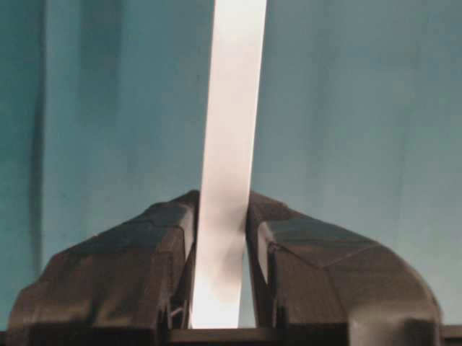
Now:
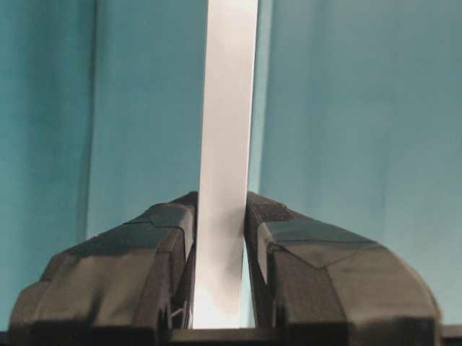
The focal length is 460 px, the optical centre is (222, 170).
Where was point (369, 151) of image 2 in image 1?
[384, 123]
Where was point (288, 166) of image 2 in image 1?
[285, 141]
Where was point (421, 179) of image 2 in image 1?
[445, 158]
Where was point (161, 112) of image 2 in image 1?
[130, 72]
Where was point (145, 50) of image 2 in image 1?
out of view
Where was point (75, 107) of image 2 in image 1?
[22, 64]
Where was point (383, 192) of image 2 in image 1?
[399, 174]
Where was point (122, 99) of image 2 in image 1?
[81, 54]
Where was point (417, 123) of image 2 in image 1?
[444, 90]
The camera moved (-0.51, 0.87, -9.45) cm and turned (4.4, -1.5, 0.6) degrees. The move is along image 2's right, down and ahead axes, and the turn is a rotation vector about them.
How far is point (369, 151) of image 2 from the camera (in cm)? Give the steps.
Same point in image 1: (384, 123)
Lens distortion: small
Corrected for the turn = (384, 123) rotated by (-4.4, 1.5, -0.6) degrees = (396, 156)
Shift in x = 396 - 369 = 27 px
Pixels from centre = 396 - 222 = 174 px
Depth = (focal length * move right - pixels from centre * move ahead) / shift = (460 * (-0.51) - 174 * (-9.45)) / 27 = (-234.6 - (-1644.3)) / 27 = 1409.7 / 27 = 52.2 cm
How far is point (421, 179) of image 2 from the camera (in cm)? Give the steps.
Same point in image 1: (445, 158)
Lens distortion: small
Corrected for the turn = (445, 158) rotated by (-4.4, 1.5, -0.6) degrees = (460, 191)
Shift in x = 460 - 421 = 39 px
Pixels from centre = 460 - 222 = 238 px
Depth = (focal length * move right - pixels from centre * move ahead) / shift = (460 * (-0.51) - 238 * (-9.45)) / 39 = (-234.6 - (-2249.1)) / 39 = 2014.5 / 39 = 51.7 cm
